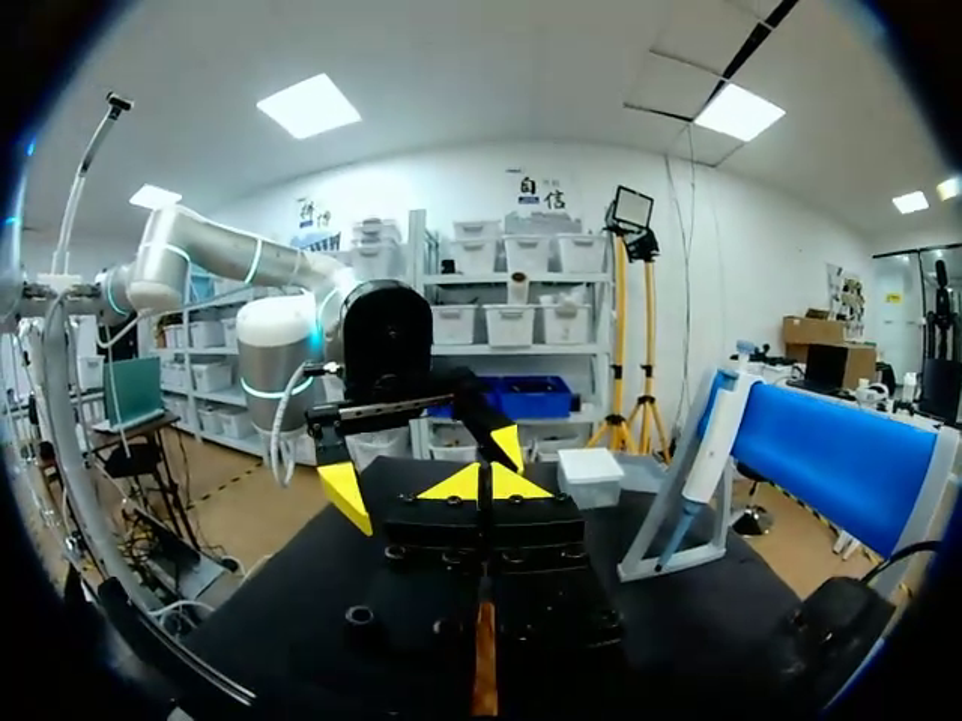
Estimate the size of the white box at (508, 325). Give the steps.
Physical size: about 25.0 cm
Edge pixels: (487, 325), (532, 325)
Apparent size = 532 - 487 = 45 px
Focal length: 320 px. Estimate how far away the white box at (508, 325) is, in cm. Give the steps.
Distance from the camera = focal length * physical size / apparent size = 320 * 25.0 / 45 = 177.8 cm
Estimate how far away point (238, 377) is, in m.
2.54
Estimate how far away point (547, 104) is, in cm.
170.5
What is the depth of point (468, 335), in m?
1.89
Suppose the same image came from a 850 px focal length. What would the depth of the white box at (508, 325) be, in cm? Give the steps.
Distance from the camera = focal length * physical size / apparent size = 850 * 25.0 / 45 = 472.2 cm
